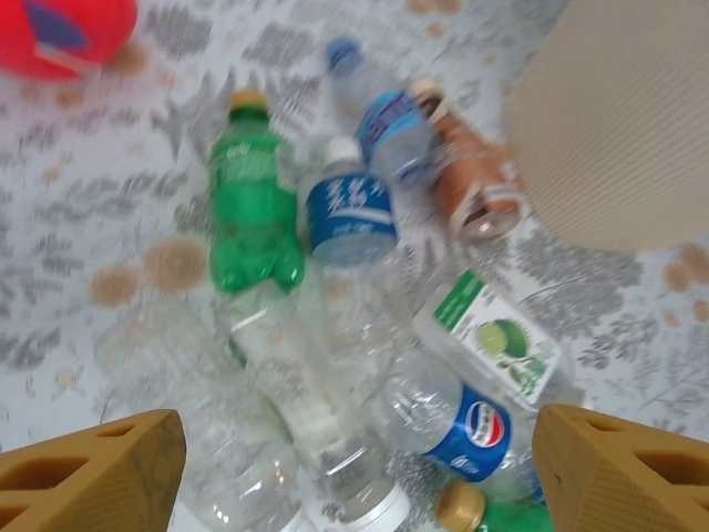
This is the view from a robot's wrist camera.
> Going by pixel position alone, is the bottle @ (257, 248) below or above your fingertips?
above
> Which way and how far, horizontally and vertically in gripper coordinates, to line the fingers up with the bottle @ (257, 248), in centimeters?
6.3 centimeters to the left; 3.8 centimeters down
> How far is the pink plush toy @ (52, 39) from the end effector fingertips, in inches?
12.9 inches
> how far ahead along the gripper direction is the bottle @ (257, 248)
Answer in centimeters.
18.8 centimeters
